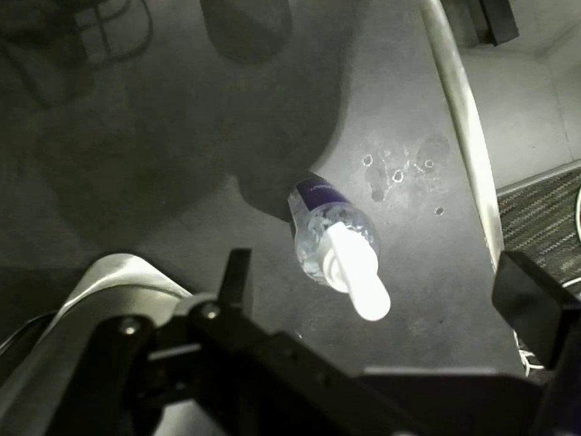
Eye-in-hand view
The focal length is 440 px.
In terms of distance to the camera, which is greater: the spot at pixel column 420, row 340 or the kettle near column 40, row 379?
spot at pixel column 420, row 340
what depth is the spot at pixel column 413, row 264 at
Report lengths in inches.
15.8
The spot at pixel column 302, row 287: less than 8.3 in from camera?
no
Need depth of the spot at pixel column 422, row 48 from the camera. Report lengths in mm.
364
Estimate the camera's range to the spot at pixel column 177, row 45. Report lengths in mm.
358
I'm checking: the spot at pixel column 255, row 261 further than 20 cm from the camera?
yes
